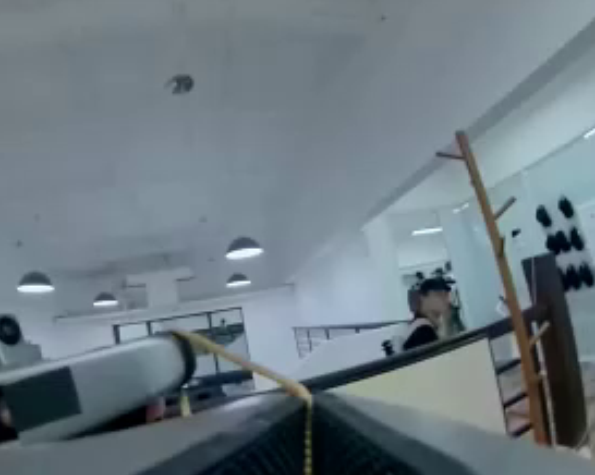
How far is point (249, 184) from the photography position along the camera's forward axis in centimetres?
501.4

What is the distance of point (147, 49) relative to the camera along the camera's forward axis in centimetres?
244.4

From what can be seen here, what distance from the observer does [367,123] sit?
312.9cm

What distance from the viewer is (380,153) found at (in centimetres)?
301.2

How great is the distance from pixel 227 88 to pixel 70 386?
135.24 inches

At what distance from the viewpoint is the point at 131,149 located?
3.619 meters

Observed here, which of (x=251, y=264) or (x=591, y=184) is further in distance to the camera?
(x=251, y=264)

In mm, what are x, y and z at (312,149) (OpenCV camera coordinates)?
(209, -1234, 4472)

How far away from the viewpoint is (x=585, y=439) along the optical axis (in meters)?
1.411

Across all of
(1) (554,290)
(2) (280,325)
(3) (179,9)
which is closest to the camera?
(1) (554,290)

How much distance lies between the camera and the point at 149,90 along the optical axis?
9.441 ft

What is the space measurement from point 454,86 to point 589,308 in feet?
9.568

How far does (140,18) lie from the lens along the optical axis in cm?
214.9

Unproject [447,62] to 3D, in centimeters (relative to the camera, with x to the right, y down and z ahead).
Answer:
(101.8, -119.3, 193.2)

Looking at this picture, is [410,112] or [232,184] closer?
[410,112]

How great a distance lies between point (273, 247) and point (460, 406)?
540.2 centimetres

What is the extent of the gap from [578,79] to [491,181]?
5.673 feet
